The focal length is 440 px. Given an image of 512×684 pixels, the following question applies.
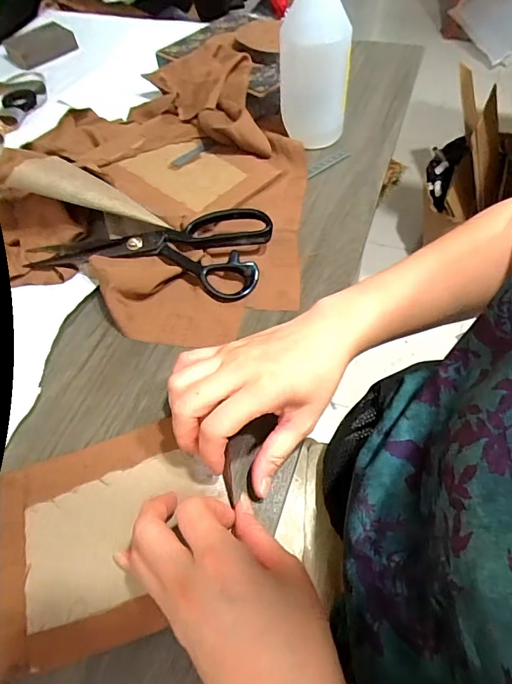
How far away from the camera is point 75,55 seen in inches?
29.23

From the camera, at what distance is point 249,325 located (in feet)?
1.35

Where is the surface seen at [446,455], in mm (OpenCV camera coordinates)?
(103, 61, 239)

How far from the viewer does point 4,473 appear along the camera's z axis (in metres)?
0.34

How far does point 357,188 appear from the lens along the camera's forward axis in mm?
512

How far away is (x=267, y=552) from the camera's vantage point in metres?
0.26

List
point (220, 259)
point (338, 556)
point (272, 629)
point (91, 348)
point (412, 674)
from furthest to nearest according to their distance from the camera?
1. point (220, 259)
2. point (91, 348)
3. point (338, 556)
4. point (412, 674)
5. point (272, 629)

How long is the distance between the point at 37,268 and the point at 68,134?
234 millimetres

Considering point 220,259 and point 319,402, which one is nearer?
point 319,402

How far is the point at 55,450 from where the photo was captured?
351mm

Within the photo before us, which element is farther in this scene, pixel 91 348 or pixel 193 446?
pixel 91 348

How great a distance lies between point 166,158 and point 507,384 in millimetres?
458

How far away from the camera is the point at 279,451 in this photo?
12.35 inches

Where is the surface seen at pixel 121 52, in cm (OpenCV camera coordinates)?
(-22.9, -49.4, 75.8)

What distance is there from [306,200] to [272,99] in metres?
0.18

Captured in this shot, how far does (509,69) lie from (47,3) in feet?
6.34

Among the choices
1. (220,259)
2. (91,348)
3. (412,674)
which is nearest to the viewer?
(412,674)

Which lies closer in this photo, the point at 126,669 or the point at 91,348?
the point at 126,669

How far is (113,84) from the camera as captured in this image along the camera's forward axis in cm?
71.3

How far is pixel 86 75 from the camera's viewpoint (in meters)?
0.73

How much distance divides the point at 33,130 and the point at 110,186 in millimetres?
272

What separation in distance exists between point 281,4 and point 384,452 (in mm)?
1576

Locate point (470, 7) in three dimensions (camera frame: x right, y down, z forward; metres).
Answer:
(0.981, -1.529, 2.027)
